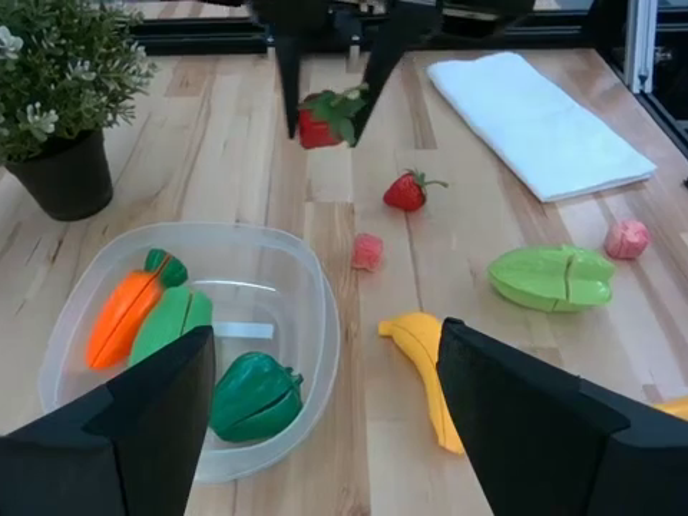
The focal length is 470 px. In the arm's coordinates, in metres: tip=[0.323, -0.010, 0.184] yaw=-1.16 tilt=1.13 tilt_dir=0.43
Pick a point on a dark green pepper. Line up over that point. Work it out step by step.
Dark green pepper: pixel (252, 397)
Going straight down, the gripper lands: below the picture
Error right in the picture ≈ -0.029 m
Error up in the picture ≈ 0.064 m
Picture right, in the arm's axes = (cos(yaw), sin(yaw)) = (cos(-1.16), sin(-1.16)) = (0.399, -0.917)
Picture up, in the arm's axes = (-sin(yaw), cos(yaw)) = (0.917, 0.399)
Move = error right × picture right + error up × picture up = -0.029 × (0.399, -0.917) + 0.064 × (0.917, 0.399) = (0.047, 0.052) m
Target = tip + move = (0.323, -0.010) + (0.047, 0.052) = (0.370, 0.042) m
Length of the move = √(0.047² + 0.052²) = 0.070 m
Lined up already (within 0.02 m)? 0.070 ≥ 0.02, so no
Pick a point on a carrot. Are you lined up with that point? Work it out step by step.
Carrot: pixel (122, 316)
Going straight down, the gripper lands: below the picture
Error right in the picture ≈ -0.117 m
Error up in the picture ≈ 0.124 m
Picture right, in the arm's axes = (cos(yaw), sin(yaw)) = (cos(-1.16), sin(-1.16)) = (0.399, -0.917)
Picture up, in the arm's axes = (-sin(yaw), cos(yaw)) = (0.917, 0.399)
Move = error right × picture right + error up × picture up = -0.117 × (0.399, -0.917) + 0.124 × (0.917, 0.399) = (0.067, 0.157) m
Target = tip + move = (0.323, -0.010) + (0.067, 0.157) = (0.390, 0.147) m
Length of the move = √(0.067² + 0.157²) = 0.171 m
Lined up (within 0.02 m)? 0.171 ≥ 0.02, so no
